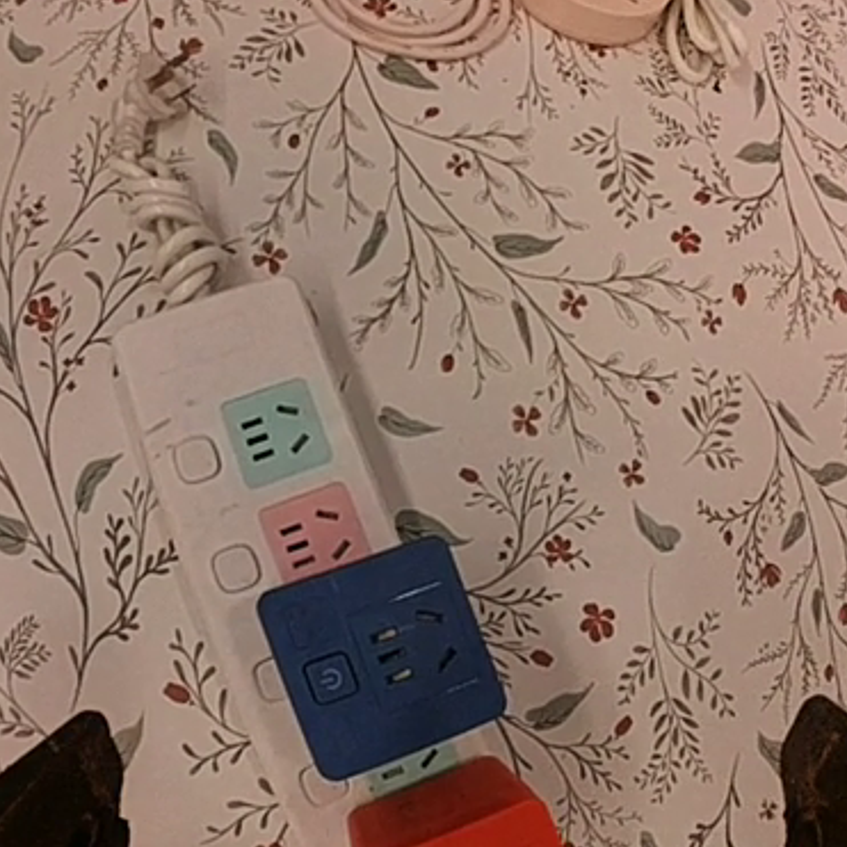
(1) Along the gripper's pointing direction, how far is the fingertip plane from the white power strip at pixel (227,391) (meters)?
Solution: Close to 0.189 m.
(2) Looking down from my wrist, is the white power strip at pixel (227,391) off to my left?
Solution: yep
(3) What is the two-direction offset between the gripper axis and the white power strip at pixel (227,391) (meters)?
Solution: Move 0.080 m to the left and 0.042 m down.
